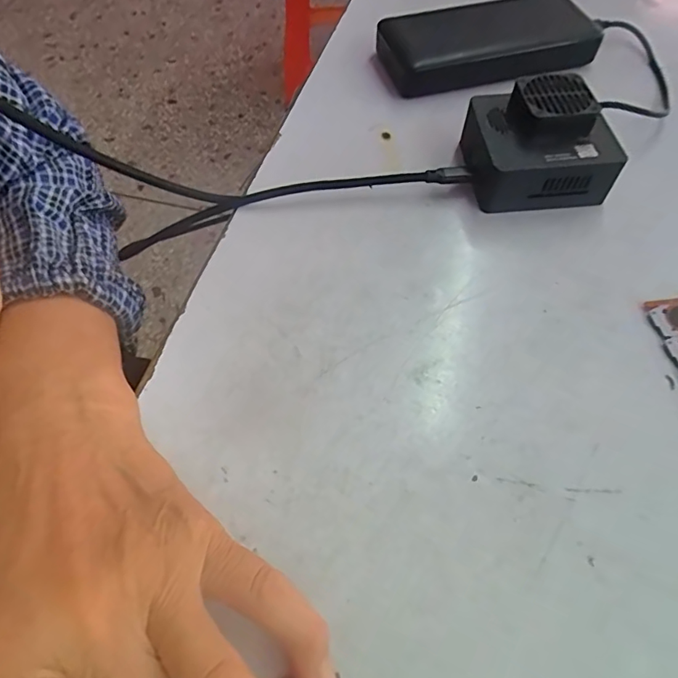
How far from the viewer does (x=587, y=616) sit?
0.188 meters

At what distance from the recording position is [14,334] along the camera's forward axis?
8.49 inches

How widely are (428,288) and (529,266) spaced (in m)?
0.064

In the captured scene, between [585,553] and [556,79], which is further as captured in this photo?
[556,79]

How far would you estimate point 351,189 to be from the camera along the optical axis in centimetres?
30.3

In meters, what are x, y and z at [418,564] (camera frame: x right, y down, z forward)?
(0.033, 0.093, 0.199)

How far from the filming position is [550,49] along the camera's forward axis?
37.1 cm

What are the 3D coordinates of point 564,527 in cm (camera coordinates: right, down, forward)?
(9.5, 8.0, 20.5)

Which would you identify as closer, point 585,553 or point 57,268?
point 585,553

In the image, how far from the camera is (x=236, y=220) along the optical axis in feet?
0.971

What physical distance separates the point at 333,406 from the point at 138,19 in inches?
88.85

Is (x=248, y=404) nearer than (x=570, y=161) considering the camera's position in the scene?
Yes

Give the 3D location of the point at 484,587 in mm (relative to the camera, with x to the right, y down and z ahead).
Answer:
(58, 100, 195)

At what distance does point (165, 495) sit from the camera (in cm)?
18.4

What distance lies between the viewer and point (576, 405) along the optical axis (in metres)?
0.238

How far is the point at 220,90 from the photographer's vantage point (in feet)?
5.526

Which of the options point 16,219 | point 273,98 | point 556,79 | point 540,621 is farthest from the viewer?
point 273,98

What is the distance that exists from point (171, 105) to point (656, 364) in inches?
71.47

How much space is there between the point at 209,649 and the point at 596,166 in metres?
0.303

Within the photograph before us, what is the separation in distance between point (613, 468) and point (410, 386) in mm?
97

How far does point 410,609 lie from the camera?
0.627 ft

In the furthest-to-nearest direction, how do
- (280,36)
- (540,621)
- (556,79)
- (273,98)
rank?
(280,36) → (273,98) → (556,79) → (540,621)

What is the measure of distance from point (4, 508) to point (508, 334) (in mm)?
234
